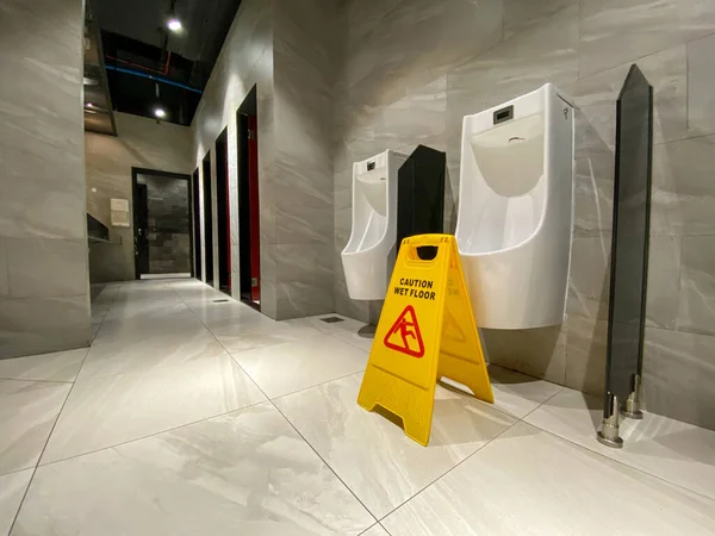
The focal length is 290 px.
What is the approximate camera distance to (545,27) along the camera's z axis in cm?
140

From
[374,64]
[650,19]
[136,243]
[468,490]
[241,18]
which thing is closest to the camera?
[468,490]

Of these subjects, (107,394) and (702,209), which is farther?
(107,394)

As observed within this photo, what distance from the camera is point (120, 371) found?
151 cm

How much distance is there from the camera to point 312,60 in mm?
2662

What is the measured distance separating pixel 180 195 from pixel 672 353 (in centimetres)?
966

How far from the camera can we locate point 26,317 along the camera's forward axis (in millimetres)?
1723

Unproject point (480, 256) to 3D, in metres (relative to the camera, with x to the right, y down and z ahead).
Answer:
(0.49, -0.04, 1.16)

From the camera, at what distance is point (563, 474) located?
0.81 m

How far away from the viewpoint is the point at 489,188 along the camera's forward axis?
4.73 feet

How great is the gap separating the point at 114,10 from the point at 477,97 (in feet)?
14.7

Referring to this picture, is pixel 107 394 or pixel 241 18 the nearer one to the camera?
pixel 107 394

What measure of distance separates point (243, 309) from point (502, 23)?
3134 millimetres

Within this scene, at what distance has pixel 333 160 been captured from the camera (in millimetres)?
2832

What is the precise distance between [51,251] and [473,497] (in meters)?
2.48

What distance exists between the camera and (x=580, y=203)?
1309 millimetres

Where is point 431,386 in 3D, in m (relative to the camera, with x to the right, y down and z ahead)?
(0.24, 0.39, 0.96)

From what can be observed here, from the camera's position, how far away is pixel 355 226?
224 cm

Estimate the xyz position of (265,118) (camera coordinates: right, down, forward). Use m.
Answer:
(-0.84, -1.37, 2.67)

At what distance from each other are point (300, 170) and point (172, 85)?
4551mm

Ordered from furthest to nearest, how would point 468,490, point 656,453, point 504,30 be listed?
point 504,30 > point 656,453 > point 468,490

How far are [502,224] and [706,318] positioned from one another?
762 mm

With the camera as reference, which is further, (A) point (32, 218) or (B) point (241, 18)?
(B) point (241, 18)
